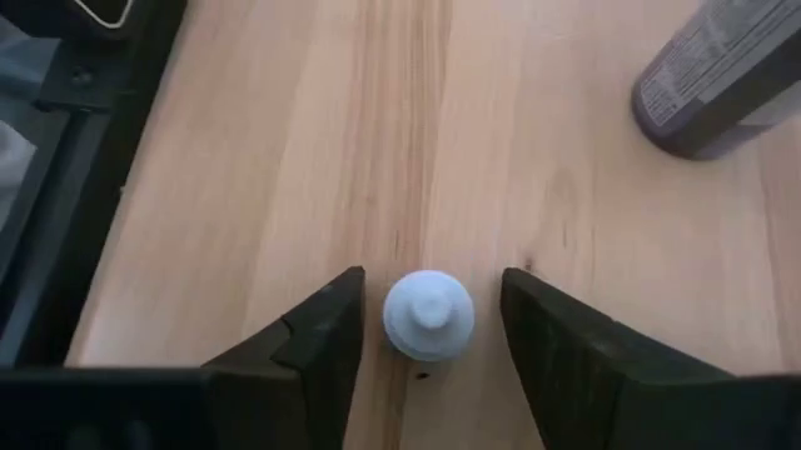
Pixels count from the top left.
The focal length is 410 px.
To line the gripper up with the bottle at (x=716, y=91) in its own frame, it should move 65 mm to the right and 52 mm up.
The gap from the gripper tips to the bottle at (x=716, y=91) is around 84 mm.
